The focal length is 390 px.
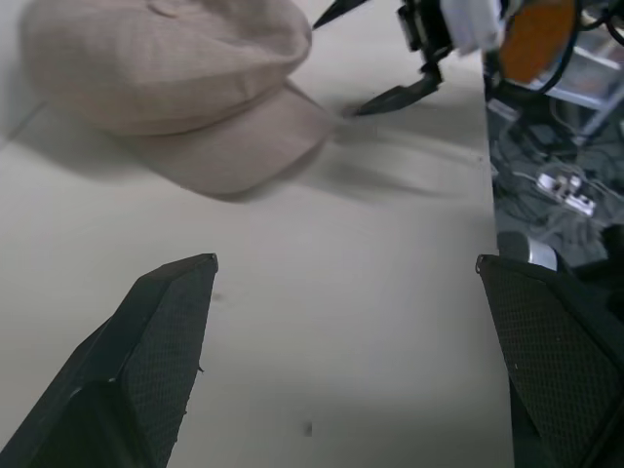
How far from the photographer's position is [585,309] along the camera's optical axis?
0.221ft

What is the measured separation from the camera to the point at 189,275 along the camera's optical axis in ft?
0.27

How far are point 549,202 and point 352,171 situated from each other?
941 mm

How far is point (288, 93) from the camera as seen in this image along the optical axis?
361 millimetres

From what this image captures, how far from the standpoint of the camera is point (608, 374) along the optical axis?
60mm

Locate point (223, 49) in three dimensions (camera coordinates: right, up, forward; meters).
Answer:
(-0.063, 0.133, 0.273)

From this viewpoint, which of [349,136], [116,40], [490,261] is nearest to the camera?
[490,261]

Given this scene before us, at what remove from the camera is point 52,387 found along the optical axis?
5.7 centimetres

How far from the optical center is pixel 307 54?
318mm

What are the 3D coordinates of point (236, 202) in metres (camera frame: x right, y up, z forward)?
(-0.057, 0.025, 0.290)

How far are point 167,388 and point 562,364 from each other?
72mm

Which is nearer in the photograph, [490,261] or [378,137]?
[490,261]

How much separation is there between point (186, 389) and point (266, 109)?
11.86 inches

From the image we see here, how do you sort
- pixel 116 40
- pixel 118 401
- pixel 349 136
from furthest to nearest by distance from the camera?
pixel 349 136 > pixel 116 40 > pixel 118 401

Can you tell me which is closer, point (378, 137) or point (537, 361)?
point (537, 361)

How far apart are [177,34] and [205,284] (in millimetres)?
239

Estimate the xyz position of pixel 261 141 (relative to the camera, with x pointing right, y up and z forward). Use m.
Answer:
(-0.042, 0.079, 0.323)

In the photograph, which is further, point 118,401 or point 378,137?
point 378,137

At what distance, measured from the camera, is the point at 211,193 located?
0.29 m

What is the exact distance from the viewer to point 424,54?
0.29 metres

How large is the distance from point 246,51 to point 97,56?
0.10 meters

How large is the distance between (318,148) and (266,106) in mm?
62

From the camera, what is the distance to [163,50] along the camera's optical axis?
0.835 feet
